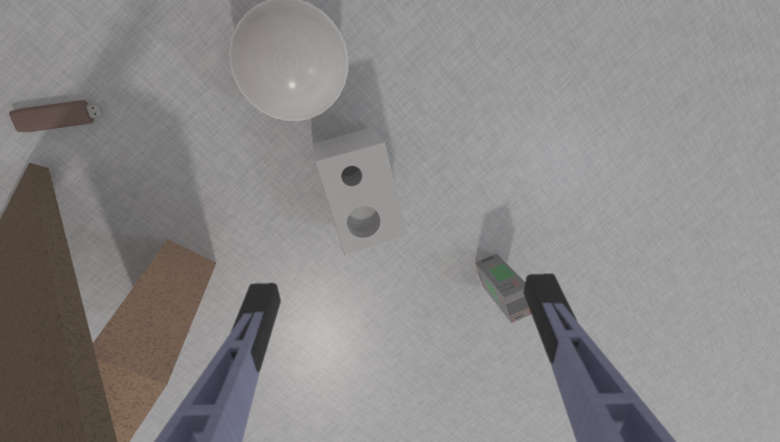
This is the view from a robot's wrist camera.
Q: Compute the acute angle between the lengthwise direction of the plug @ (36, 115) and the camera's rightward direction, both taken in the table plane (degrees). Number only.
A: 7
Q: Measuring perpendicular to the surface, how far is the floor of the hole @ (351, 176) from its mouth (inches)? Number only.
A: 1
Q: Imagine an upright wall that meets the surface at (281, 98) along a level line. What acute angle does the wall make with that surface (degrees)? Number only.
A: 55
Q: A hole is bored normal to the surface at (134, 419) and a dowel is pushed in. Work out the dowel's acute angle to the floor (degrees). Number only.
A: 90
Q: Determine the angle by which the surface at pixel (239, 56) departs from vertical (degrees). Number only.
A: 37
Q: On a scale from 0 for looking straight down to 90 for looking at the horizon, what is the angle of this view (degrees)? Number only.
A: 23
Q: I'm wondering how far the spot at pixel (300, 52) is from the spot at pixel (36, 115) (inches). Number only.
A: 7
